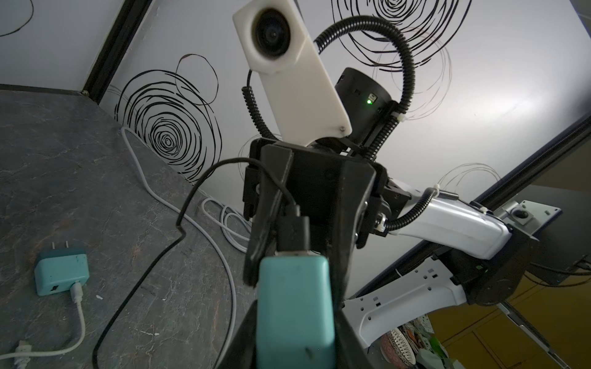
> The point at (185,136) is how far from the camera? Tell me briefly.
Estimated at 60.8 cm.
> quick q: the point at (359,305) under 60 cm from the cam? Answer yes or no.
yes
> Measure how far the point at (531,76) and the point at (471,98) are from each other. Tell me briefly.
Estimated: 13.1 cm.
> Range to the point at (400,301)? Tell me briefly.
Around 34.3 cm.
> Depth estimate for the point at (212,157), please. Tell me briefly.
About 62.3 cm from the camera.
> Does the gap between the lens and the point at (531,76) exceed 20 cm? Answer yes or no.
yes
